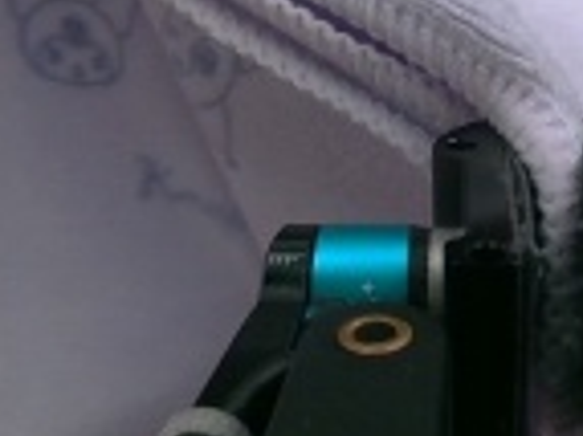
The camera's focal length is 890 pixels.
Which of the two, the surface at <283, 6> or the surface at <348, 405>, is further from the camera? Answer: the surface at <283, 6>
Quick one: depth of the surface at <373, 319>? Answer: 0.073 meters
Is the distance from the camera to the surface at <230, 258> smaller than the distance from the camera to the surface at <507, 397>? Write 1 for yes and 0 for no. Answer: 0
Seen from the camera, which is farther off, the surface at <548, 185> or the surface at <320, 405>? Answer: the surface at <548, 185>
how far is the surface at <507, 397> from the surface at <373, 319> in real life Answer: 0.018 meters
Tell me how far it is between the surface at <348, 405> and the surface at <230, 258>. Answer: 0.127 meters
